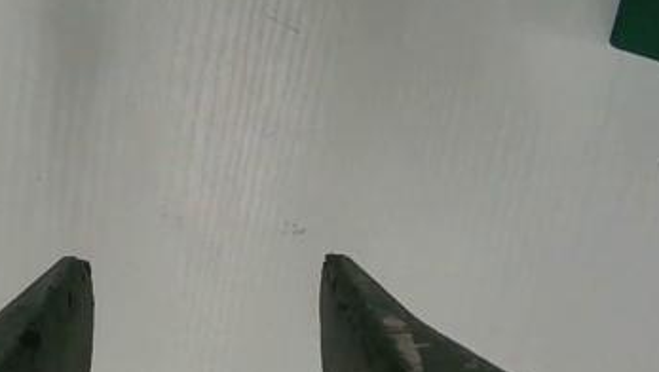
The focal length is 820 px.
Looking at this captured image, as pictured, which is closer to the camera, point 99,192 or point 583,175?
point 99,192

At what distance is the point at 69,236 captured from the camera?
0.792 feet

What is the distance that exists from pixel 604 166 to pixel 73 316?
0.224 m

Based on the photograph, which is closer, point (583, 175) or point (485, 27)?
point (485, 27)

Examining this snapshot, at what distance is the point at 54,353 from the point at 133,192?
0.141 metres

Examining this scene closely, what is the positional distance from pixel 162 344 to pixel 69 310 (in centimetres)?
15.4

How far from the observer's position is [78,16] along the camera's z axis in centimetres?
21.9

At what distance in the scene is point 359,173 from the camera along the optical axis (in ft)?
0.880

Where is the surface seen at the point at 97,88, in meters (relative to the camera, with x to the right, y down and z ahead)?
(-0.067, -0.028, 0.229)

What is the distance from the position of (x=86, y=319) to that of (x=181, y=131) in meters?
0.115

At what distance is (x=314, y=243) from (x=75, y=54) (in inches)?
3.90

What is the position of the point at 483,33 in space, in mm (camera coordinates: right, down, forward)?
(47, -48, 265)

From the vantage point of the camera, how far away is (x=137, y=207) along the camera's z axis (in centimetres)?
24.6

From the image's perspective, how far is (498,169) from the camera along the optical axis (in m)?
0.285

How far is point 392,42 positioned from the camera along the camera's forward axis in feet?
0.837

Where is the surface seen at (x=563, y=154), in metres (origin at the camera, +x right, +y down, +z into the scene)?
(0.078, -0.011, 0.292)

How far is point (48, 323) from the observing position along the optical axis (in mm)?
104

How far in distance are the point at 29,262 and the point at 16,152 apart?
3.6 centimetres

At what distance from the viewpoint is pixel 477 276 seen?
0.299 meters

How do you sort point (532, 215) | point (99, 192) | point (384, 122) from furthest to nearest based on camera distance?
point (532, 215), point (384, 122), point (99, 192)

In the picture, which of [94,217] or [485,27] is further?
[485,27]

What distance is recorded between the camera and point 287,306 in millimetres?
277

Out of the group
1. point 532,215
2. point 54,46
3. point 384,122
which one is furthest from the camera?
point 532,215
